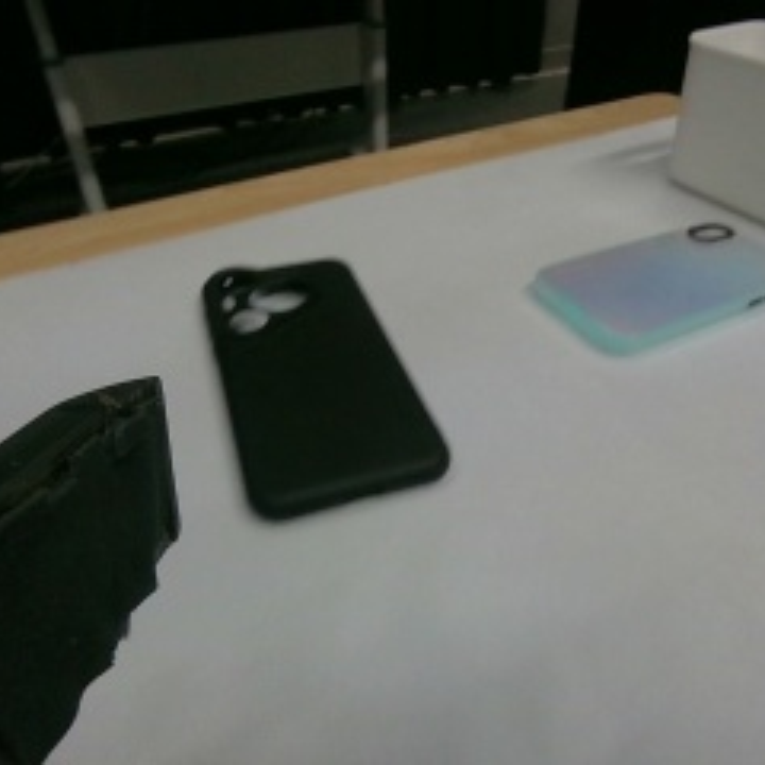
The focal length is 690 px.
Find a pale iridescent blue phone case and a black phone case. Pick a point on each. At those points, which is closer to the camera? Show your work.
Pale iridescent blue phone case: at (655, 288), depth ≈ 36.4 cm
Black phone case: at (339, 441), depth ≈ 26.7 cm
Depths: 26.7 < 36.4
Closer: black phone case
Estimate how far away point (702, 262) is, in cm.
38.7
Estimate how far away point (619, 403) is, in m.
0.306
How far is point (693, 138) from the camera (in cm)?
45.8
